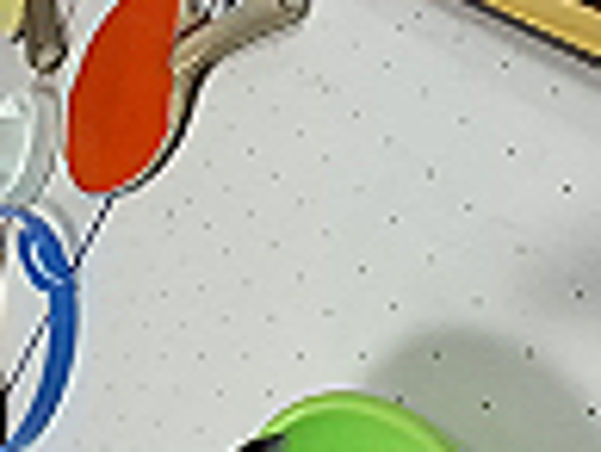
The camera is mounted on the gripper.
The camera's distance to the red paddle at (127, 77) comes out to 409mm.
The camera's distance to pixel (300, 232) comes out to 270mm.
The camera's distance to pixel (300, 83) comes out to 288mm.
